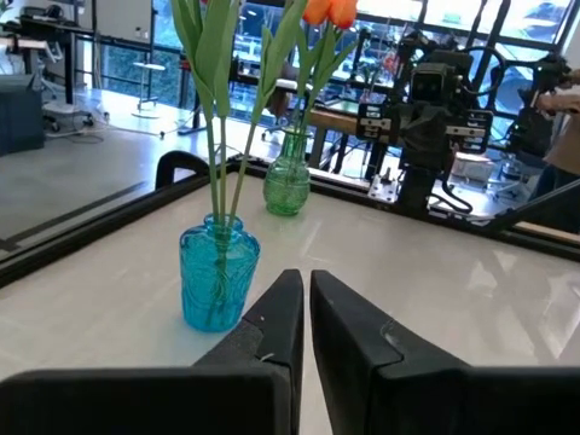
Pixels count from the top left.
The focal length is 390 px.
### Tell me the distance from the viewpoint to the spot at pixel (x=28, y=44). (in centimeters) Leave out the unit.
313.4

### Tell me the distance from the viewpoint to the spot at pixel (x=416, y=172). (in centimeters) Leave out the unit.
72.4

### Tell me the distance from the viewpoint to the spot at pixel (x=579, y=313). (in centimeters) Leave out the unit.
51.4

### Tell me the distance from the viewpoint to the spot at pixel (x=38, y=212). (in centimeters) Leave out the unit.
220.6

### Tell me the distance from the viewpoint to the spot at pixel (x=170, y=346). (in centimeters) Leave out the unit.
31.8

### Tell me the distance from the viewpoint to the spot at pixel (x=131, y=297). (in centimeters) Leave out the unit.
36.6

### depth from camera for the spot at pixel (x=306, y=127)
(in centimeters) Leave out the unit.
60.1

